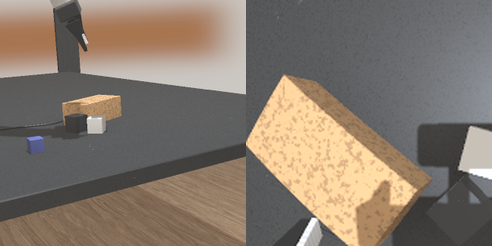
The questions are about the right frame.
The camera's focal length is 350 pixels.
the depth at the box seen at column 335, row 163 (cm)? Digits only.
26.5
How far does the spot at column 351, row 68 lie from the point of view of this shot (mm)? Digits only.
322
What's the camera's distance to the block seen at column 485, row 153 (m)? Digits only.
0.242
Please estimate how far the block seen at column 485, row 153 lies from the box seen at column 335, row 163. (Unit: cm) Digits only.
11.4
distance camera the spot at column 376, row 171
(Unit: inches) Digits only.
9.9
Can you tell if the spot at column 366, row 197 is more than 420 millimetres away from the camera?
no
